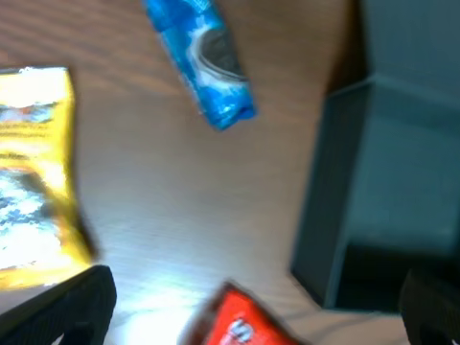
Measuring distance in pixels from the image's bottom edge, which of the blue packet at <188, 23> or the yellow seed packet at <17, 248> is farther?
Answer: the blue packet
Annotating this image, I draw a line starting at the gripper and ending at the yellow seed packet at <17, 248>. Does it head left or right?
Answer: left
In the camera's view, should the gripper head right or left to get from the yellow seed packet at <17, 248> to the blue packet at <188, 23>?
Answer: right
